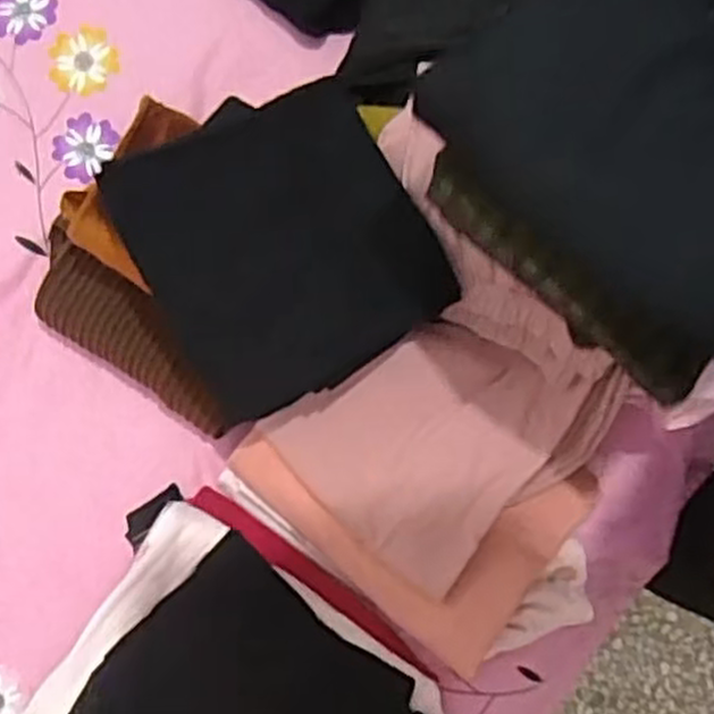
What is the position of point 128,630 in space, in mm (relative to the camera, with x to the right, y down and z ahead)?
(-161, 186, 586)

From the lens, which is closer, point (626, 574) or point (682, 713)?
point (626, 574)

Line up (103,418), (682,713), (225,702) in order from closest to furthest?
(225,702), (103,418), (682,713)

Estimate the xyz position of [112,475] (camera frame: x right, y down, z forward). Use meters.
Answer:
(-0.205, 0.095, 0.684)

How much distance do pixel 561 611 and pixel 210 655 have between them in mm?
269

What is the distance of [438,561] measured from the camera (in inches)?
24.73

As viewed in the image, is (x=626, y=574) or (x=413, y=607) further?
(x=626, y=574)

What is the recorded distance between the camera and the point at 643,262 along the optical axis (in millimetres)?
402

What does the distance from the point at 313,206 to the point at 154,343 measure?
0.17 meters

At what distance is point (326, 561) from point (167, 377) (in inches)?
7.41

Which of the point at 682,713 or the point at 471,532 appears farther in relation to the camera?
the point at 682,713

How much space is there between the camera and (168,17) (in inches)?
28.96

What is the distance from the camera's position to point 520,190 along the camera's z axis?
0.42 m

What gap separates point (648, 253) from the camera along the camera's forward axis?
399 mm

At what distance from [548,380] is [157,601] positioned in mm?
323

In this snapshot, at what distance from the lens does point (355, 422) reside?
635 mm

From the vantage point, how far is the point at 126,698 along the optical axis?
0.58m

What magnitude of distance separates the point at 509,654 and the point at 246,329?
32.9 centimetres

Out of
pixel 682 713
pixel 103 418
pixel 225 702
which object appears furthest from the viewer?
pixel 682 713

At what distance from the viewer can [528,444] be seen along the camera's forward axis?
62.6 cm

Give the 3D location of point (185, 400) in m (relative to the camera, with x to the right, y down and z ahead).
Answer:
(-0.138, 0.032, 0.652)

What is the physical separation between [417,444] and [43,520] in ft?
1.02

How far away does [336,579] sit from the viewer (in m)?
0.66
